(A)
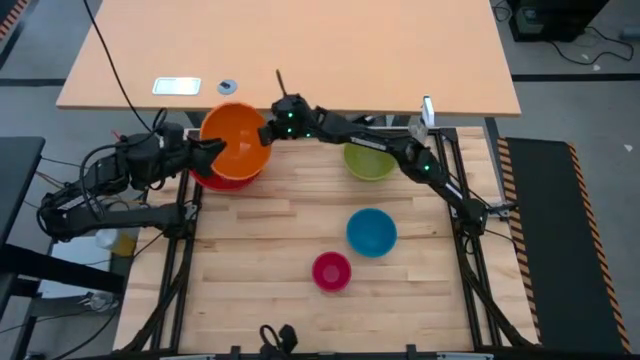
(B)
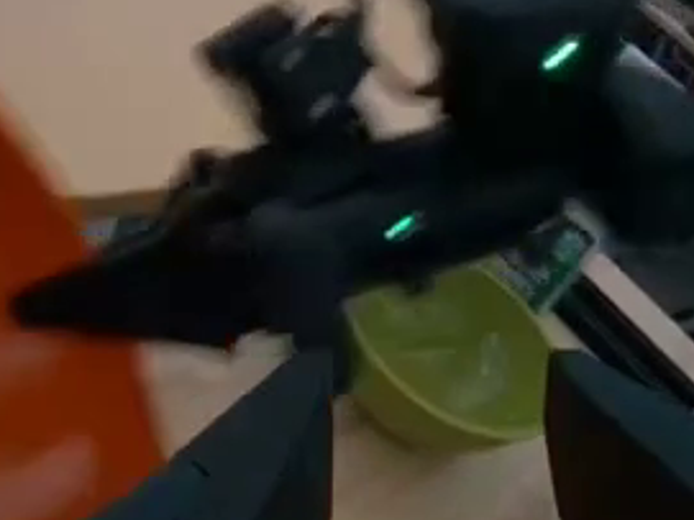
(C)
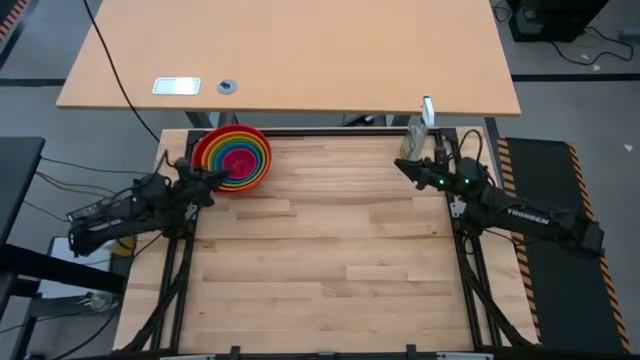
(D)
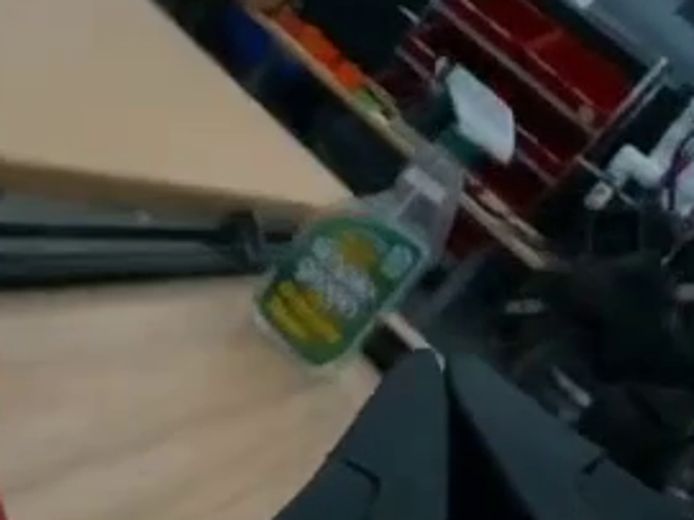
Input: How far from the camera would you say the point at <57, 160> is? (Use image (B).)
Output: 0.618 meters.
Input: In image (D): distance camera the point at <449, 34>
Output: 4.979 meters.
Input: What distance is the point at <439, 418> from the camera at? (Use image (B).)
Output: 0.532 meters.
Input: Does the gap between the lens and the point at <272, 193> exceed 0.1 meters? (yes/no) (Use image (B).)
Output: Yes.
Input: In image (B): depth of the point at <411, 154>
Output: 0.306 meters.
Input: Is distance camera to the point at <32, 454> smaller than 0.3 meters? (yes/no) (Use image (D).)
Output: No.
